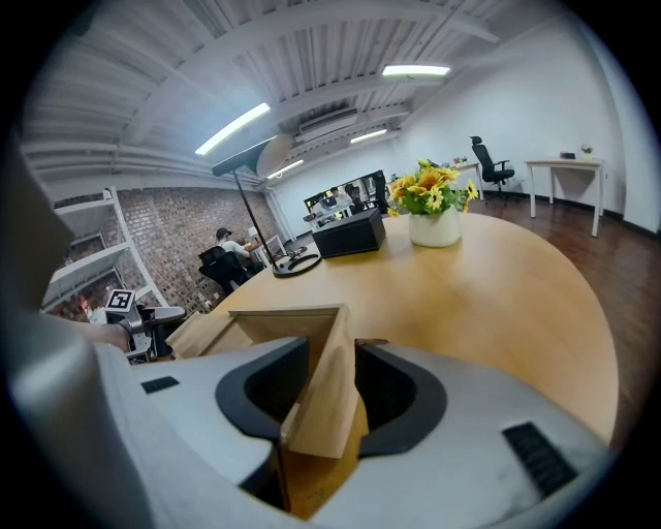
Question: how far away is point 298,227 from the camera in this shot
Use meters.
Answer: 5.58 metres.

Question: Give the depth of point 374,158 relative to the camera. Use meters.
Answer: 4.62 metres.

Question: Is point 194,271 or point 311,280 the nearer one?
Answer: Point 311,280.

